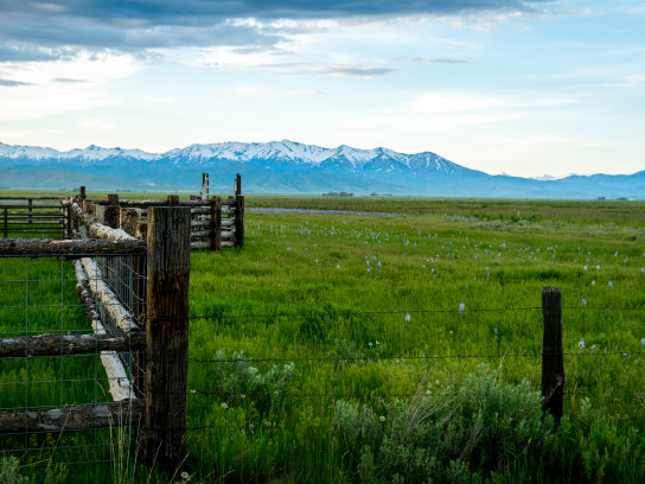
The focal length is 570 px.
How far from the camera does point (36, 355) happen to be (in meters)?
4.02

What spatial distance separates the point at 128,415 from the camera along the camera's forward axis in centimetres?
426

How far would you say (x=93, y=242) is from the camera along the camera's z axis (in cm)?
425

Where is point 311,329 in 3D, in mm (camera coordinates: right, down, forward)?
(-176, 1372, 9018)

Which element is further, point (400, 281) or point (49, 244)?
point (400, 281)

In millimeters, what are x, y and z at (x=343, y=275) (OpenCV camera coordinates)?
(526, 854, 14463)

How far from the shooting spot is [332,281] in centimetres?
1376

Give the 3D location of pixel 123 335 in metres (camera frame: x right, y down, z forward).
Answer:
(-1.46, 0.69, 4.24)

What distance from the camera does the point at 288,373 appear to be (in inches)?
250

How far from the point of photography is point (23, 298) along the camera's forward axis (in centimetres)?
1123

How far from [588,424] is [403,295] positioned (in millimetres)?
6882

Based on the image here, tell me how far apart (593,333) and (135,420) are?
24.0 ft

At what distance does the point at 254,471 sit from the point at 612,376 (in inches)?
190

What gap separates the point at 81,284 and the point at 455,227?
30.2 meters

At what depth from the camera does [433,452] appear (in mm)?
4450

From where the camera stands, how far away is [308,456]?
4.45 metres

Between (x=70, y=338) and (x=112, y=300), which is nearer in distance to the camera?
(x=70, y=338)

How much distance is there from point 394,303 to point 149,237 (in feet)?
25.0

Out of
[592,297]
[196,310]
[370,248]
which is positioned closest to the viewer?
[196,310]

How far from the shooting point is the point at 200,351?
24.3ft

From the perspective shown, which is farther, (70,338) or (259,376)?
(259,376)

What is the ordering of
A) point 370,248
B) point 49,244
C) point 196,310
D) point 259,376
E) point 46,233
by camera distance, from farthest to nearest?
point 46,233 > point 370,248 > point 196,310 > point 259,376 > point 49,244

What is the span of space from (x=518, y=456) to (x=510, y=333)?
4581 millimetres
